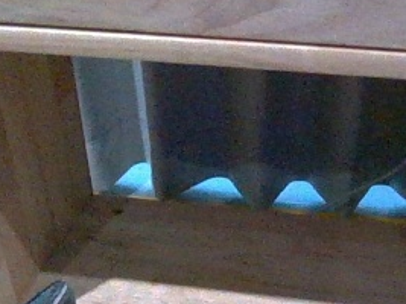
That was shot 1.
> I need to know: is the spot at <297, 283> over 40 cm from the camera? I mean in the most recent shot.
Yes
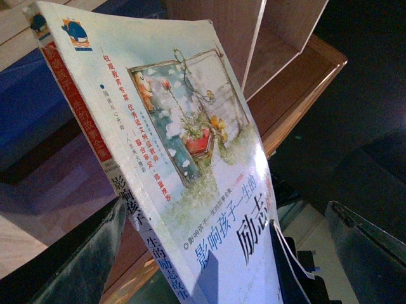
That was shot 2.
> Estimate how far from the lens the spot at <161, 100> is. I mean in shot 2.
13.6 cm
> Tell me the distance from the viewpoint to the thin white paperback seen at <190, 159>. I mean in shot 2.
14.4 cm
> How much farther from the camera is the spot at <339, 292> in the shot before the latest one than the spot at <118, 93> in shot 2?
56.7 cm
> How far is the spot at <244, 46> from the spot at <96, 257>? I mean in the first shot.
43.9 cm
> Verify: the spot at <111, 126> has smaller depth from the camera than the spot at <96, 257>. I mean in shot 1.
No
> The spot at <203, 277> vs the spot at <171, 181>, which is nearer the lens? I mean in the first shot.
The spot at <203, 277>
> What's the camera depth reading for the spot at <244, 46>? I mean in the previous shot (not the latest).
39.8 cm
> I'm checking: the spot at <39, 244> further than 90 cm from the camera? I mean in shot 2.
No
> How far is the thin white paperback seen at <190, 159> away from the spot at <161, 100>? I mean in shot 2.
3.6 cm
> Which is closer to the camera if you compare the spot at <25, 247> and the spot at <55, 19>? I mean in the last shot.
The spot at <55, 19>
